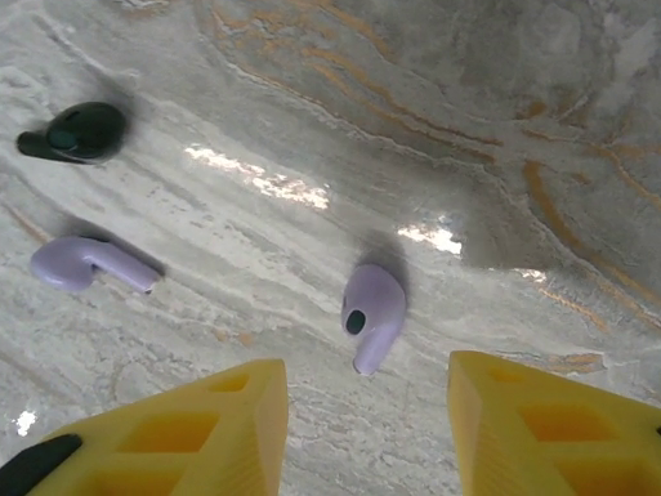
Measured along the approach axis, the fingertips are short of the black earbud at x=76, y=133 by 1.2in.
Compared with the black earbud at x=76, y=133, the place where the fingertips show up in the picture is lower.
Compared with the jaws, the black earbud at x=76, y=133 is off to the left.
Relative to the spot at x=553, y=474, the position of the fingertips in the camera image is higher.
